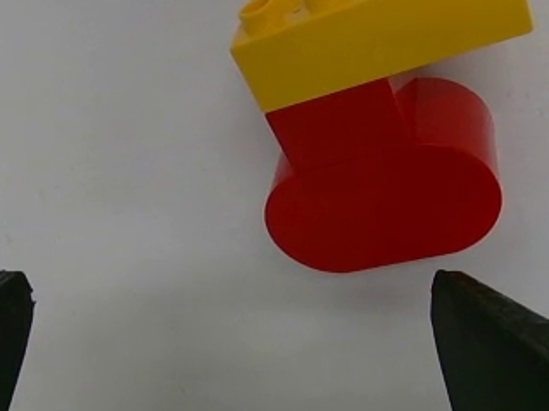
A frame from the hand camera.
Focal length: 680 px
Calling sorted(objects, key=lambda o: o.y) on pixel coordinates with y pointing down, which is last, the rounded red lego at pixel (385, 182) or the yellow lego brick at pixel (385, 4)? the rounded red lego
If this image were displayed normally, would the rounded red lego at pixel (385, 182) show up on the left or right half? right
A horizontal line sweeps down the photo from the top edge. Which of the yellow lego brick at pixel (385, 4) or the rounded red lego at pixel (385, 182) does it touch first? the yellow lego brick
